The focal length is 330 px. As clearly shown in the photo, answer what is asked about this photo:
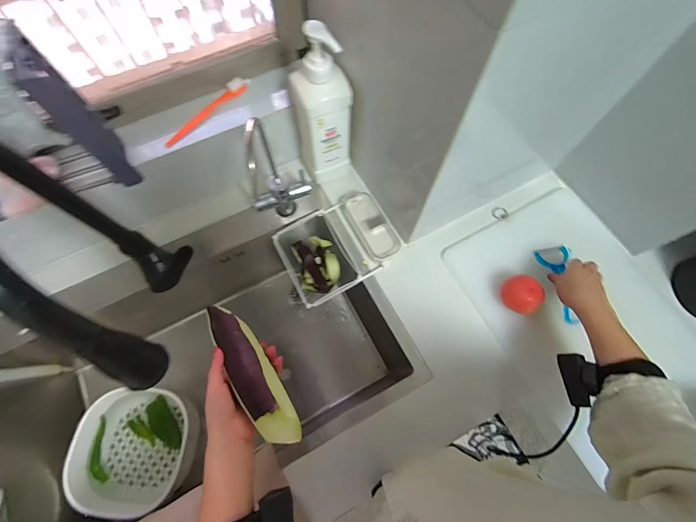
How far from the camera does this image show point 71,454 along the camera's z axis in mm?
574

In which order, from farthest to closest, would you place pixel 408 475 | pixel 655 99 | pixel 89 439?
pixel 89 439
pixel 655 99
pixel 408 475

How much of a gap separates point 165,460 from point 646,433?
29.19 inches

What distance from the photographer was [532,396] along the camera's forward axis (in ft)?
1.674

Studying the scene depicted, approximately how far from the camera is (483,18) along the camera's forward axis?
22.34 inches

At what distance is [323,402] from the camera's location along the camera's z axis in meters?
0.980

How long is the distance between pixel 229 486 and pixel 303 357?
617mm

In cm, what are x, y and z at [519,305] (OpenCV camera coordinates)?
(28.7, 7.4, 55.8)

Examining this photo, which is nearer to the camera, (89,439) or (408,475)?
(408,475)

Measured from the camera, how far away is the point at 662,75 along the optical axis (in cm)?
49.4

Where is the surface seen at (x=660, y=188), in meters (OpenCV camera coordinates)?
(0.561, -0.130, 0.599)

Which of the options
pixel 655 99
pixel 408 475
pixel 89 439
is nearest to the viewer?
pixel 408 475

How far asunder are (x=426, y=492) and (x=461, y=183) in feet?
1.799

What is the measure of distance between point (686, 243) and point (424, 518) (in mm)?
736

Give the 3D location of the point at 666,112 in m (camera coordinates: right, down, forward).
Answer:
(0.492, -0.230, 0.514)

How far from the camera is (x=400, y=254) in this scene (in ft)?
2.071

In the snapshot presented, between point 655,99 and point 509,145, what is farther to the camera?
point 509,145

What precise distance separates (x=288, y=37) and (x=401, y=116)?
0.233 m

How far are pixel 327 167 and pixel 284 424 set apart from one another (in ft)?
1.469

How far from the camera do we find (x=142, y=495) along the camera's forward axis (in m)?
0.604

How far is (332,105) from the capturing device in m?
0.518

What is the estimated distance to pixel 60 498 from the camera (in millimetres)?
545

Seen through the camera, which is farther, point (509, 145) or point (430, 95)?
point (509, 145)
